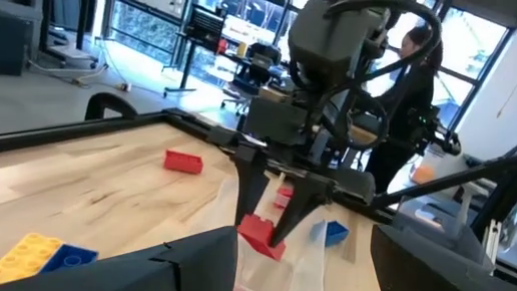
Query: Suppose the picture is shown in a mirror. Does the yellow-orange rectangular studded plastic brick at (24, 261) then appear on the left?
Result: no
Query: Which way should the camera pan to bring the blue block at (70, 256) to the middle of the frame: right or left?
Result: left
